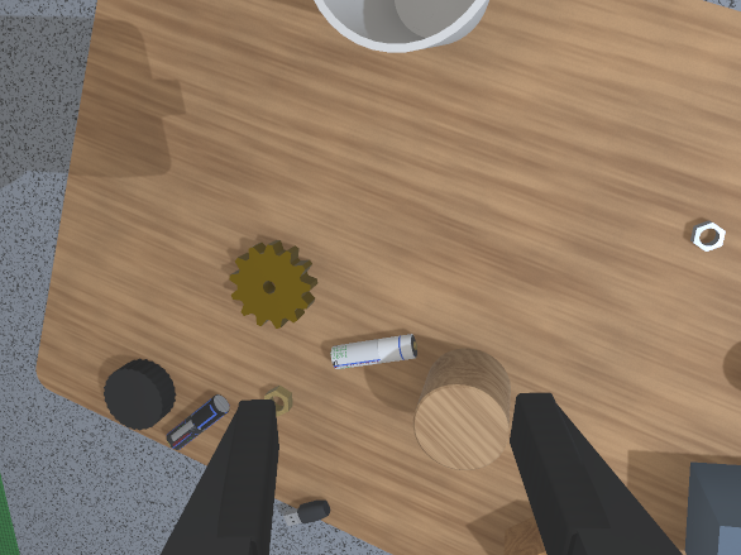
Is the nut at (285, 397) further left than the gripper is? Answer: Yes
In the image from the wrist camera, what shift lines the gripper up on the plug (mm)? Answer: Adjust 29 mm to the left and 254 mm down.
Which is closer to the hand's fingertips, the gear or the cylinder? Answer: My pick is the cylinder.
